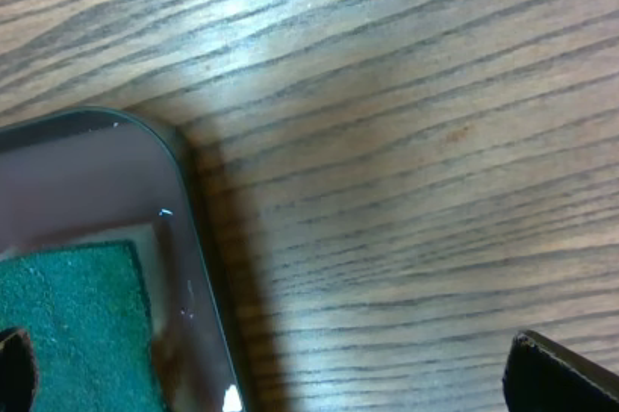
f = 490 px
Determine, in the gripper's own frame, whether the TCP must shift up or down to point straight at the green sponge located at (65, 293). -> Down.
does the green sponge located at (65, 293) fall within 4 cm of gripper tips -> No.
